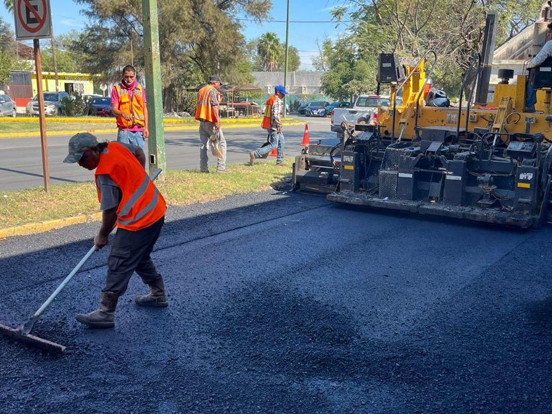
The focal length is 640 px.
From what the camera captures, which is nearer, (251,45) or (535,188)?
(535,188)

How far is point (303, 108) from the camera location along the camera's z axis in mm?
51734

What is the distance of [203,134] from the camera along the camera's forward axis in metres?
11.3

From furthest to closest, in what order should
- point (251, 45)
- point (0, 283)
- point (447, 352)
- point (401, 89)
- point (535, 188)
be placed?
point (251, 45)
point (401, 89)
point (535, 188)
point (0, 283)
point (447, 352)

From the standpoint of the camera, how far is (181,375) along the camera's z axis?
391cm

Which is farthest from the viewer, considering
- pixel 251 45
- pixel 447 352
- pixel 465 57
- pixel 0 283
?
pixel 251 45

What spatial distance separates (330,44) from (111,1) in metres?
32.0

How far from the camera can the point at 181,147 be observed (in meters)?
17.6

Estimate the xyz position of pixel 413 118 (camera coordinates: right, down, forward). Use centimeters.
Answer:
(205, -131, 952)

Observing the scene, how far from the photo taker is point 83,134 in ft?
14.7

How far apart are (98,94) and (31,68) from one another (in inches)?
423

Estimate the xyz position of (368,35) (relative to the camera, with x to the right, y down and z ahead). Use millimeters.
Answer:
(2072, -3840, 14413)

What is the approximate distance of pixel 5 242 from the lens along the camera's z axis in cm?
692

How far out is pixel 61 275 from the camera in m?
5.80

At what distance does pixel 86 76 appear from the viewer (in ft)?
193

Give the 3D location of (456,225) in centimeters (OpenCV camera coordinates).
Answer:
(230, 24, 809)

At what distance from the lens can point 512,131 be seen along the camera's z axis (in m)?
8.55

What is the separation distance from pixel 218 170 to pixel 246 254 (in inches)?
196

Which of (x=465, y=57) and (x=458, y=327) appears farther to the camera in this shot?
(x=465, y=57)

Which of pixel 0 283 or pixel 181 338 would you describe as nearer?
pixel 181 338

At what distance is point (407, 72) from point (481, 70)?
4.05ft

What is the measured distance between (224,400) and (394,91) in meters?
6.87

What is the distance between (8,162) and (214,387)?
1117cm
